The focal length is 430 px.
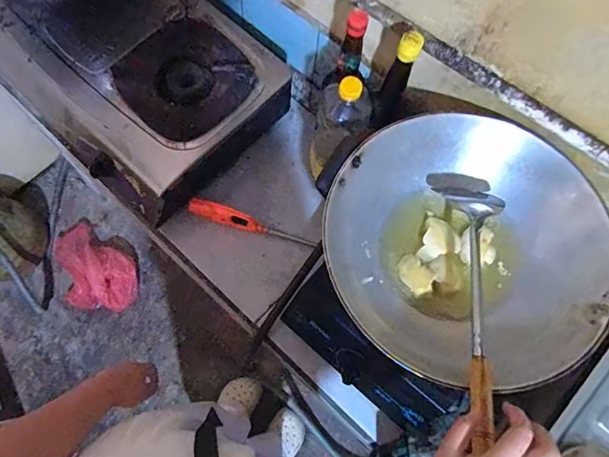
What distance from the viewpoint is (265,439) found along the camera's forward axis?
113.9 centimetres

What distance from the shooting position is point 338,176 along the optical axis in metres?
0.608

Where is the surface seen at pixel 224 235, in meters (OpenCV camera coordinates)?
(-0.154, 0.014, 0.797)

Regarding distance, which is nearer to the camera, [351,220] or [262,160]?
[351,220]

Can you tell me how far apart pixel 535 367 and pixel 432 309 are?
0.462 ft

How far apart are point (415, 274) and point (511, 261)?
0.139 m

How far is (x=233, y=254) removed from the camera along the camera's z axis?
2.611ft

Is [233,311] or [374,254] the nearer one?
[374,254]

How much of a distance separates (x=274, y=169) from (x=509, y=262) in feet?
1.425

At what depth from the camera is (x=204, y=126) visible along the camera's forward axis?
2.512 ft

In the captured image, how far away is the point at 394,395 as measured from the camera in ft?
2.176

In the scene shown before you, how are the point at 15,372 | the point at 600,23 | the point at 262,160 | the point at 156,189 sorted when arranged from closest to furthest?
the point at 600,23 < the point at 156,189 < the point at 262,160 < the point at 15,372

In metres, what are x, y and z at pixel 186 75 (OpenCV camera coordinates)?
(-0.218, -0.277, 0.778)

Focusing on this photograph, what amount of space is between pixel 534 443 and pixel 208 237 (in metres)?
0.578

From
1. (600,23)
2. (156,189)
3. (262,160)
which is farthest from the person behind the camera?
(262,160)

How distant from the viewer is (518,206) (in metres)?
0.651

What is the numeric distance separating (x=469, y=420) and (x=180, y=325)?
1034mm

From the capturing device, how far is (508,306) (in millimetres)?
641

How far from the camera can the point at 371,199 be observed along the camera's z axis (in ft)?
2.170

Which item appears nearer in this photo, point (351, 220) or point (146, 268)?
point (351, 220)

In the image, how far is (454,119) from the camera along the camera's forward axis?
0.655 meters

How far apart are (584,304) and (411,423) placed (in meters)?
0.286

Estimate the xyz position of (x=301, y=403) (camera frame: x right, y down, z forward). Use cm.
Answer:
(-1.2, 53.7, 127.9)
